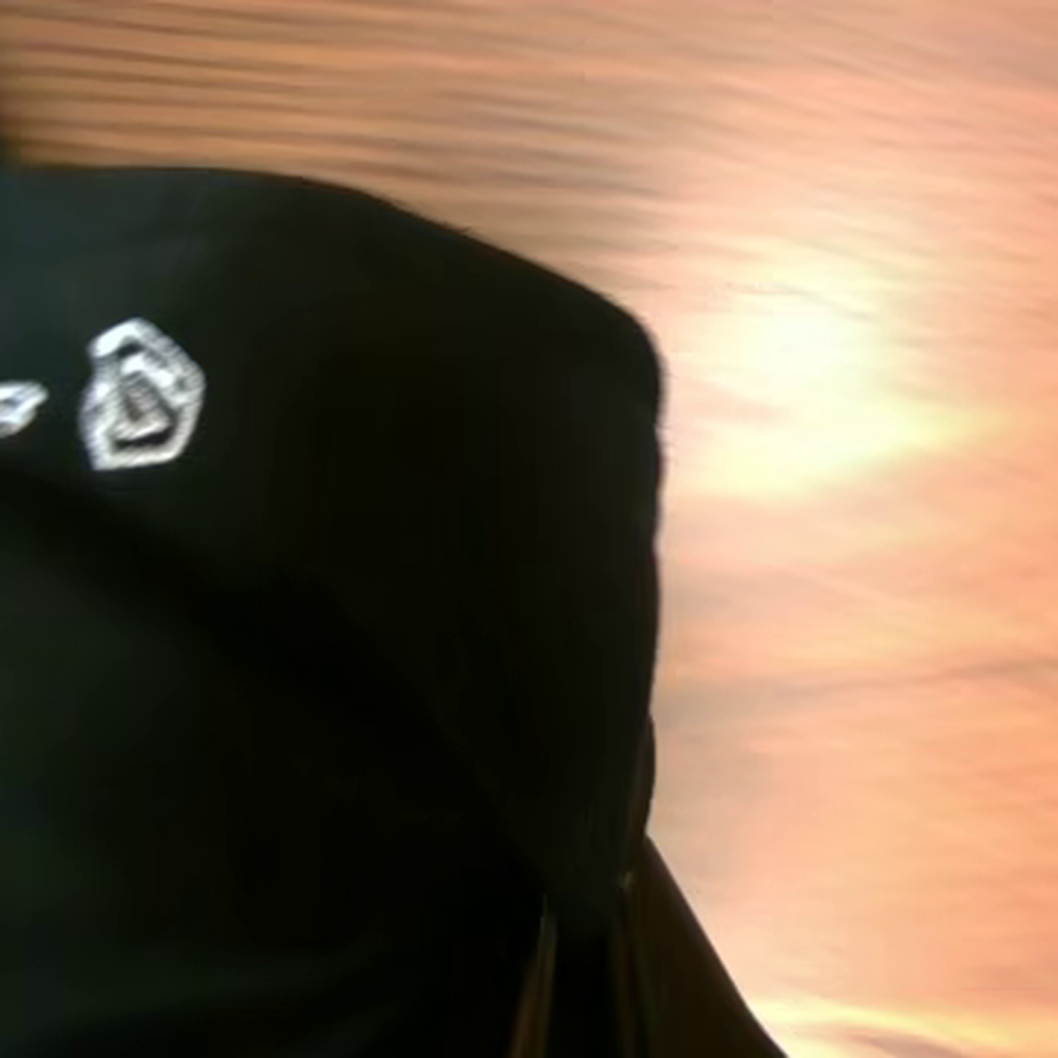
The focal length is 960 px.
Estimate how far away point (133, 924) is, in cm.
17.9
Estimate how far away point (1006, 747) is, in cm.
18.6
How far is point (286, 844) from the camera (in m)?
0.181
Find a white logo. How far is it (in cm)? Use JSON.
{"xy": [145, 398], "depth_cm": 17.5}
